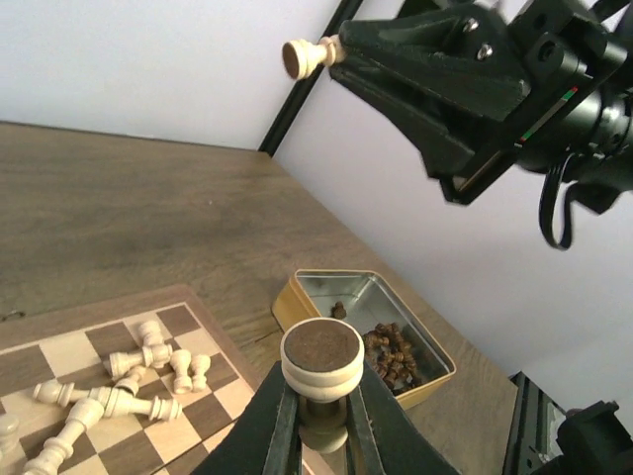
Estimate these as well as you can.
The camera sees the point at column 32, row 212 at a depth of 0.39 metres.
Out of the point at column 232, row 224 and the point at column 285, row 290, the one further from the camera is the point at column 232, row 224.
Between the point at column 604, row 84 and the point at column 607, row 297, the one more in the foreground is the point at column 604, row 84.
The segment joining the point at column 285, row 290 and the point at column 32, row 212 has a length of 0.28 metres.
